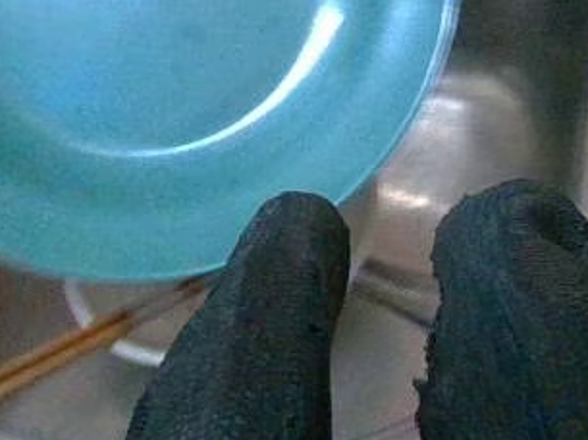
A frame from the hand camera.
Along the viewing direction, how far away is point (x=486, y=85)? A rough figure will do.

approx. 47 centimeters

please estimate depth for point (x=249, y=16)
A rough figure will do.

approx. 28 centimeters

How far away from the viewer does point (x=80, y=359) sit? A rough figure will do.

approx. 36 centimeters

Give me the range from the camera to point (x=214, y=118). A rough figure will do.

approx. 28 centimeters

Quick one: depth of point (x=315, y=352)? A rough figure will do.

approx. 7 centimeters

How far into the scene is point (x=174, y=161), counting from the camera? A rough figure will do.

approx. 28 centimeters

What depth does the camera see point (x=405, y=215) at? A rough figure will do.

approx. 43 centimeters

